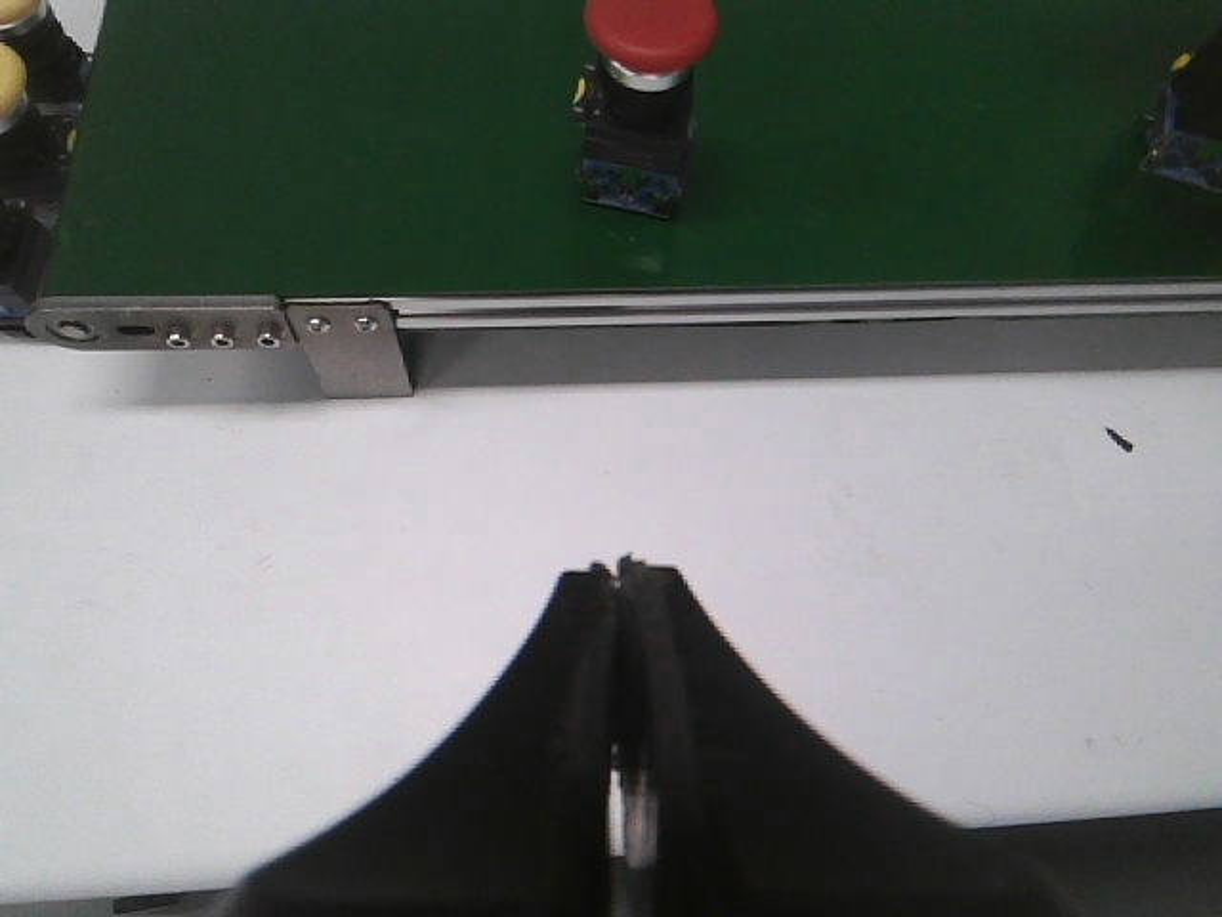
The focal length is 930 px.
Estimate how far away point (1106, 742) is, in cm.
32.8
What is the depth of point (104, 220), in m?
0.311
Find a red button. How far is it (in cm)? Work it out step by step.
Position in the image: (655, 37)
Edge pixels: (590, 37), (715, 37)
Span in the image = 715 - 590 = 125 px
True span ~ 3.6 cm
Distance from the camera = focal length * true span / span in the image = 930 * 3.6 / 125 = 26.8 cm
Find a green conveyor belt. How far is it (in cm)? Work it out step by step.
Position in the image: (291, 148)
Edge pixels: (79, 148), (1142, 148)
Span in the image = 1142 - 79 = 1063 px
True span ~ 37.8 cm
Distance from the camera = focal length * true span / span in the image = 930 * 37.8 / 1063 = 33.1 cm
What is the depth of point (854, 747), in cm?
32.2
